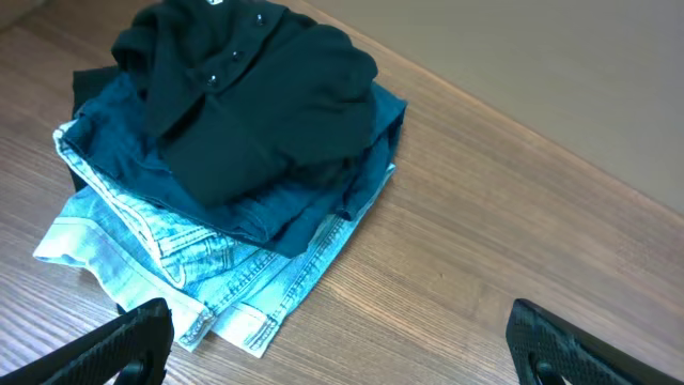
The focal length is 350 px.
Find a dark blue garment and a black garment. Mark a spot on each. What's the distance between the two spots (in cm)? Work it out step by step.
Dark blue garment: at (271, 218), depth ≈ 28.2 cm
Black garment: at (252, 76), depth ≈ 29.8 cm
Difference in the image plane ≈ 12.3 cm
Depth difference = 29.8 - 28.2 = 1.6 cm
Distance = √(difference in the image plane² + depth difference²) = √(12.3² + 1.6²) = 12.4 cm
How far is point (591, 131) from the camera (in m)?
0.514
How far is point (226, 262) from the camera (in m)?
0.308
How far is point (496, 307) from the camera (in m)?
0.411
